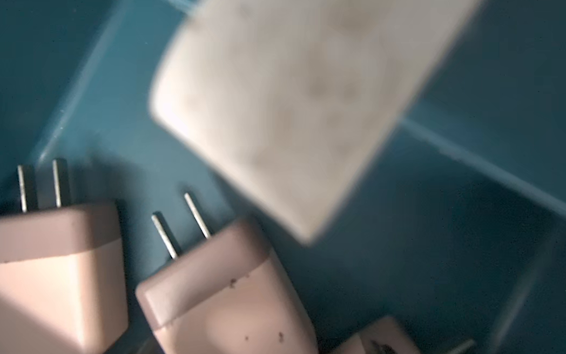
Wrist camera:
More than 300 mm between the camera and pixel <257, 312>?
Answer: no
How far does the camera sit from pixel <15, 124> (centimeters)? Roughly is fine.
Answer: 13 cm.
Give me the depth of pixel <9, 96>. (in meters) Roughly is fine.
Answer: 0.12 m, roughly.
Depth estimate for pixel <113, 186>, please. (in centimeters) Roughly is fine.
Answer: About 15 cm from the camera.
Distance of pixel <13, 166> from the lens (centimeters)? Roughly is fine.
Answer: Depth: 15 cm.
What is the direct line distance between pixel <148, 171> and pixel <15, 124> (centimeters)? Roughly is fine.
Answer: My estimate is 5 cm.
